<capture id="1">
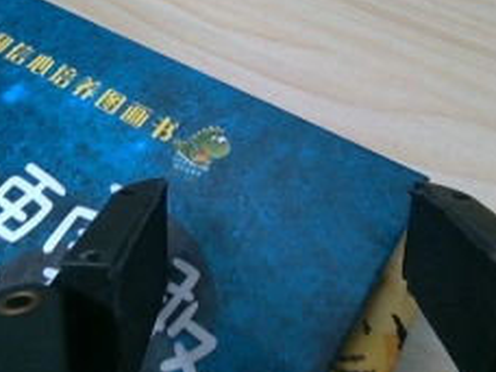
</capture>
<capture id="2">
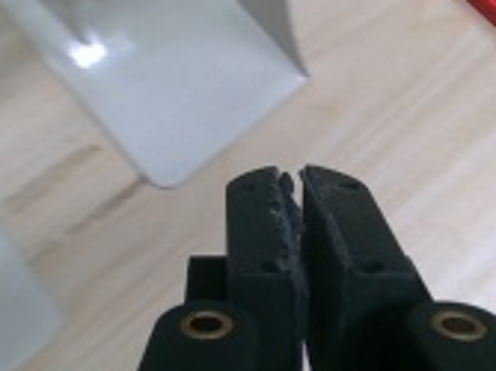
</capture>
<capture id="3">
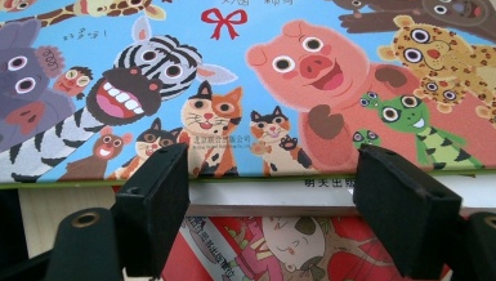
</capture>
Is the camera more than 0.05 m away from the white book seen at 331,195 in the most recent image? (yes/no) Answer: Yes.
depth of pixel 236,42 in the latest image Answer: Somewhere near 0.124 m.
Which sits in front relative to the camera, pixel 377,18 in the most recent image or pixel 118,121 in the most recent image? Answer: Going with pixel 118,121 in the most recent image.
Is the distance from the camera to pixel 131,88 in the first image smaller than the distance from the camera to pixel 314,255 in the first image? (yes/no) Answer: No.
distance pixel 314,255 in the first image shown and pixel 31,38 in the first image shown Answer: approx 0.110 m
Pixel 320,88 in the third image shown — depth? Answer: 0.106 m or so.
